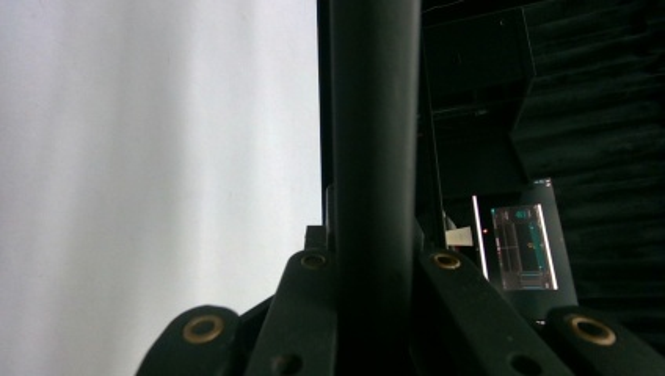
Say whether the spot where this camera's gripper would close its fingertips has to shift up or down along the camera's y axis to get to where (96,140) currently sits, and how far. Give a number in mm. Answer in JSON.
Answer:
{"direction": "up", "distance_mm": 28}

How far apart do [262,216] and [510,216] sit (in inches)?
60.99

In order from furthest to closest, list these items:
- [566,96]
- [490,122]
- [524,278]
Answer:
[566,96]
[490,122]
[524,278]

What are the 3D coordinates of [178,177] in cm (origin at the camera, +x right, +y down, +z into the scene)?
(-8.7, -0.5, 19.3)

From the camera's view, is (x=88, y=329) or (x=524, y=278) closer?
(x=88, y=329)

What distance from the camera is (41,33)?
5.33 inches

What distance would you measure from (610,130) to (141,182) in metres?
2.62

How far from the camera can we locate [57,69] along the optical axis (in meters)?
0.14

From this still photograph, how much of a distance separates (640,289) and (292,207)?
2.39 meters

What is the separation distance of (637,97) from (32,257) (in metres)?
2.81

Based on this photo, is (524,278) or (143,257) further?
(524,278)

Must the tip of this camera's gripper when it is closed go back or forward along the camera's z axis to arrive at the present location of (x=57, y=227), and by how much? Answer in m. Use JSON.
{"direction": "forward", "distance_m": 0.019}

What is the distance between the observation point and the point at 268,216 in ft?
0.92

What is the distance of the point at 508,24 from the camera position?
1.52m

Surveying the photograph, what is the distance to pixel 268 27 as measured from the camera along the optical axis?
0.33 m

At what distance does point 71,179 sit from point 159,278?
0.206ft

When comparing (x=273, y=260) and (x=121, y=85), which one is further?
(x=273, y=260)

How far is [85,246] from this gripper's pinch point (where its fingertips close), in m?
0.12

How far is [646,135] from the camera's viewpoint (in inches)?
79.00

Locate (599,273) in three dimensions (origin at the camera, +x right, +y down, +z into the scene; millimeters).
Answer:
(1522, 490, 1918)

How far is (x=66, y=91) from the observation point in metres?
0.14

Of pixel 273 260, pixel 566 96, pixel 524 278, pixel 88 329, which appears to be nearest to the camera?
pixel 88 329

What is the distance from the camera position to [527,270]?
1.48m

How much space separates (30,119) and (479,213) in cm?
167.4

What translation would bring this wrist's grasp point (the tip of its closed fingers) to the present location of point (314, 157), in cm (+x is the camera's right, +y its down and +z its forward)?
(-2.9, -4.1, 28.1)

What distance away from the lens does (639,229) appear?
6.314 feet

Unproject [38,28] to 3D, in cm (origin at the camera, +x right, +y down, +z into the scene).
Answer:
(-11.7, -6.3, 13.5)
